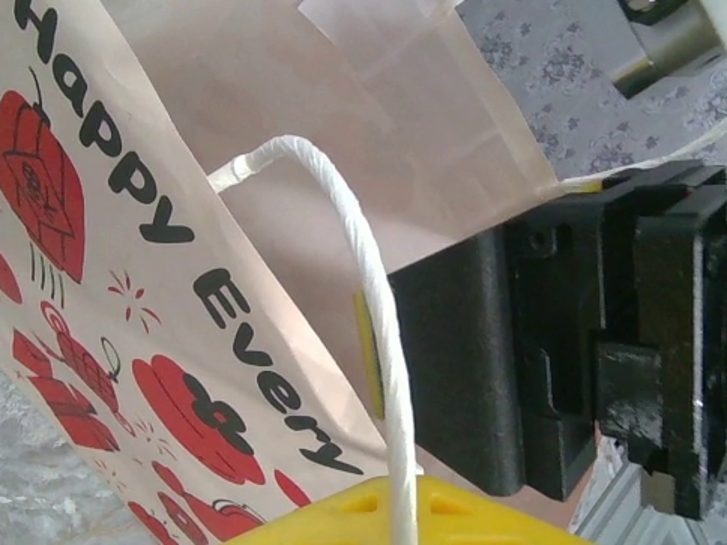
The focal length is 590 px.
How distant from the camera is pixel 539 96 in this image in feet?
2.144

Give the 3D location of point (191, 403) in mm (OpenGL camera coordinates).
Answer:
(-53, -41, -184)

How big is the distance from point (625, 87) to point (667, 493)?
8.5cm

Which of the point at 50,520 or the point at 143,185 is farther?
the point at 50,520

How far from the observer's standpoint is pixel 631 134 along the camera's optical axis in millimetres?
598

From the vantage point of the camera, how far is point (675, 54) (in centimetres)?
11.6

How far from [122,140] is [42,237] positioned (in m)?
0.075

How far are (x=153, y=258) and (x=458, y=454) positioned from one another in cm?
9.1

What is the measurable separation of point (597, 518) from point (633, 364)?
0.560 metres

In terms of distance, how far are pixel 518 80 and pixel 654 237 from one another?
2.034 feet

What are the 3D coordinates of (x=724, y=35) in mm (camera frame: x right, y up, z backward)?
(66, 43, -104)

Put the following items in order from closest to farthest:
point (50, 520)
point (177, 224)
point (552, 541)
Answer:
1. point (552, 541)
2. point (177, 224)
3. point (50, 520)

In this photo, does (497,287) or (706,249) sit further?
(497,287)

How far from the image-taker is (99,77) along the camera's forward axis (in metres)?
0.134

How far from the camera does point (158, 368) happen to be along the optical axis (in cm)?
18.7

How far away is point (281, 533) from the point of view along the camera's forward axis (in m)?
0.071

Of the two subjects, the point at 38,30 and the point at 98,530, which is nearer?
the point at 38,30

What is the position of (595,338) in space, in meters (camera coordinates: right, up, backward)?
(0.044, -0.012, -0.109)

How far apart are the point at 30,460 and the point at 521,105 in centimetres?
58.3

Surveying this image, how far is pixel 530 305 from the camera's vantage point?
0.388ft

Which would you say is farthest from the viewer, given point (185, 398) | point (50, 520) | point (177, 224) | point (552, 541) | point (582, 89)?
point (582, 89)

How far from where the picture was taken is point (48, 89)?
0.150 meters

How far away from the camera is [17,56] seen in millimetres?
153
